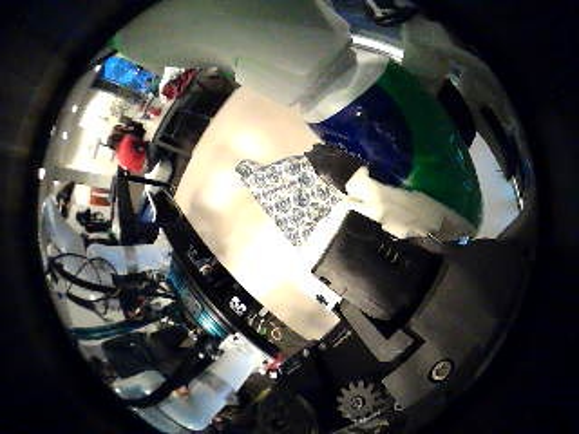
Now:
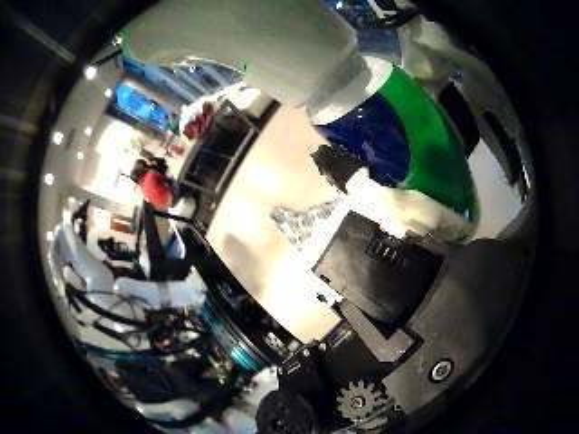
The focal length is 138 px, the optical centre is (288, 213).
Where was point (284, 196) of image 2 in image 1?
[254, 150]
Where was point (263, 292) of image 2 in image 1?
[228, 252]
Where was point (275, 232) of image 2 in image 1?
[241, 188]
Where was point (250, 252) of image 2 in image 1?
[215, 210]
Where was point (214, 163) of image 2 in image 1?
[193, 124]
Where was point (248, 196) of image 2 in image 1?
[217, 151]
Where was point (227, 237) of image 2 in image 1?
[194, 194]
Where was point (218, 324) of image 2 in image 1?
[184, 288]
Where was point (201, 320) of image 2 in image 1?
[170, 286]
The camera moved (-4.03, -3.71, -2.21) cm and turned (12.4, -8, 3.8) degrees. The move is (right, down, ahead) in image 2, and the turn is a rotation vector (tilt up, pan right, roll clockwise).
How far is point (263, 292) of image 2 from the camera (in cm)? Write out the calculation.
Same point in image 1: (228, 252)
Lens distortion: too large to triangulate
Depth by eye ≈ 38.3 cm
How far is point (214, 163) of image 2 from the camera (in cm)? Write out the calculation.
Same point in image 1: (193, 124)
Lens distortion: too large to triangulate
Depth by eye ≈ 194.0 cm
